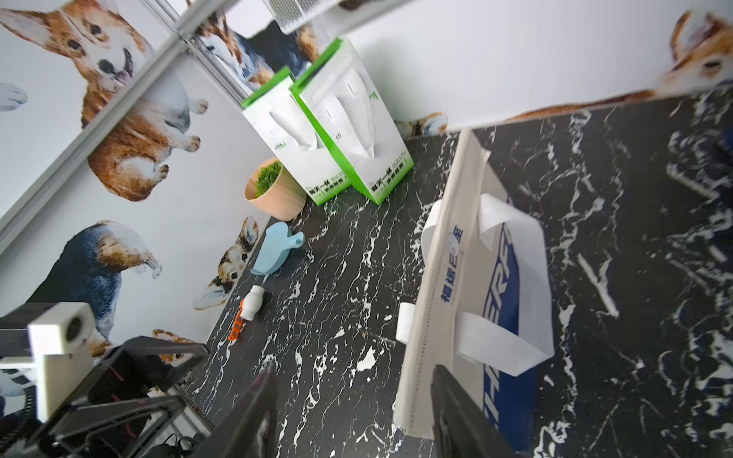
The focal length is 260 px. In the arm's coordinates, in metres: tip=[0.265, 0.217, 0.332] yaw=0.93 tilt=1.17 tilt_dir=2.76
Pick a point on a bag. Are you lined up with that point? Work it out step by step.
Bag: at (485, 301)
Spot straight below the gripper: (410, 395)
Error right in the picture ≈ 0.043 m
Error up in the picture ≈ 0.062 m
Picture right, in the arm's axes = (cos(yaw), sin(yaw)) = (cos(0.93), sin(0.93)) = (0.598, 0.802)
Picture up, in the arm's axes = (-sin(yaw), cos(yaw)) = (-0.802, 0.598)
Move = error right · picture right + error up · picture up = 0.043 · (0.598, 0.802) + 0.062 · (-0.802, 0.598) = (-0.024, 0.072) m
Target = tip + move = (0.265, 0.217) + (-0.024, 0.072) = (0.241, 0.289) m
Length of the move = √((-0.024)² + 0.072²) = 0.076 m
Lined up (within 0.02 m)? 0.076 ≥ 0.02, so no
